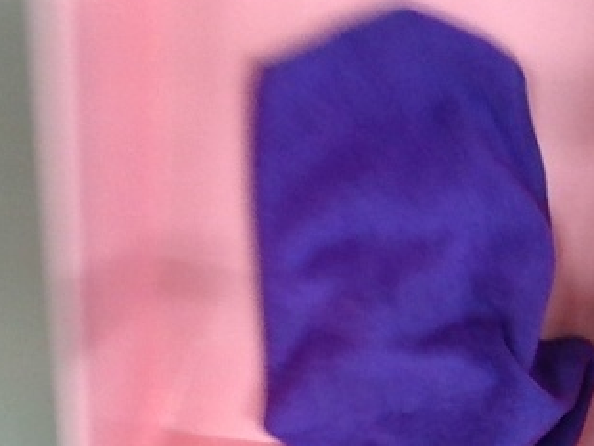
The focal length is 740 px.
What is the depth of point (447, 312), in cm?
34.0
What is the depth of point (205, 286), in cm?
36.6
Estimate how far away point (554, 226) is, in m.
0.340
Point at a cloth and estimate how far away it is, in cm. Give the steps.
Pixel: (416, 389)
Endpoints: (262, 299), (549, 223)
Size in the image = √((549 − 262)² + (299 − 223)²) = 297 px
True size ≈ 13.7 cm
Distance from the camera = focal length × true size / size in the image = 740 × 13.7 / 297 = 34.1 cm
